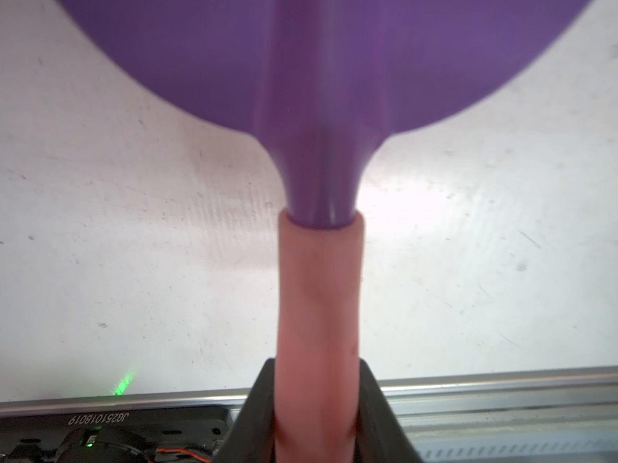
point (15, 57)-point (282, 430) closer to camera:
point (282, 430)
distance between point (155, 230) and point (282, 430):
10.7 centimetres
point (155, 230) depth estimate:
13.2 centimetres
